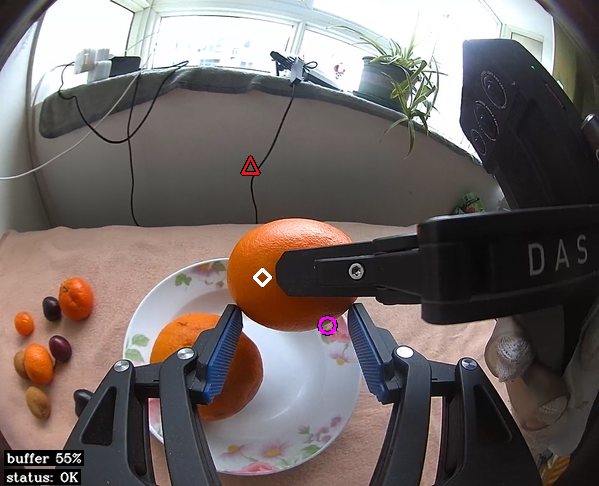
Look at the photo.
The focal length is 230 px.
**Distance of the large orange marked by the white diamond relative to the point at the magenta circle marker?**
11 cm.

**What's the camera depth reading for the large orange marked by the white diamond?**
10 cm.

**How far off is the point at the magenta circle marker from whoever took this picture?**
19 cm.

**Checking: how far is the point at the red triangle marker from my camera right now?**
38 cm.

